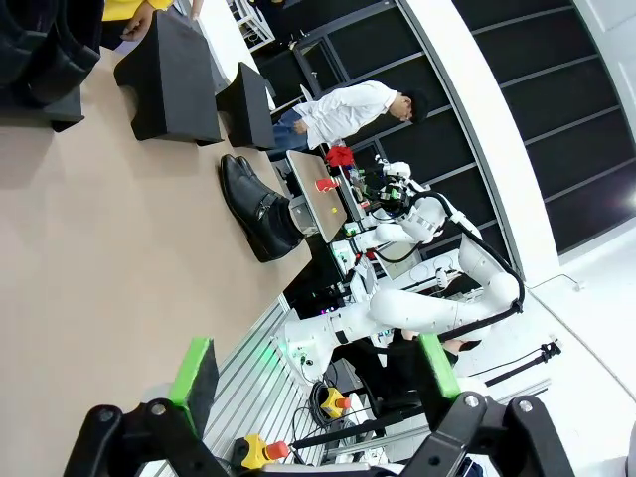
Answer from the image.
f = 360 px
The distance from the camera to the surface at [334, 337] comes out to 1044 mm.
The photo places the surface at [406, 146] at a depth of 4066 mm.
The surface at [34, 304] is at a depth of 270 mm.
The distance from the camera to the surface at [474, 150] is 3793 mm.
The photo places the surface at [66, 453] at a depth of 230 mm.
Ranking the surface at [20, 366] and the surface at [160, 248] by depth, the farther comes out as the surface at [160, 248].
